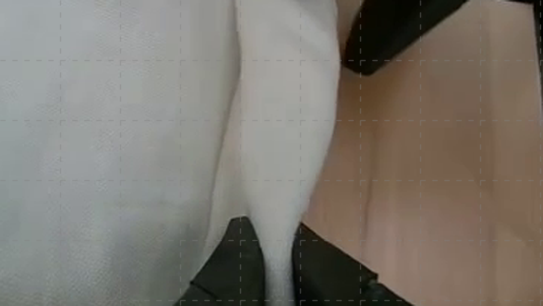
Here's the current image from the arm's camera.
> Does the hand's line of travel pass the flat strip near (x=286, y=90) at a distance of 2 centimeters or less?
No.
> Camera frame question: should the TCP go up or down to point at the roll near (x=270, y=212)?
up
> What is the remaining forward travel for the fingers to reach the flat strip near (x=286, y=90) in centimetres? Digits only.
1.8
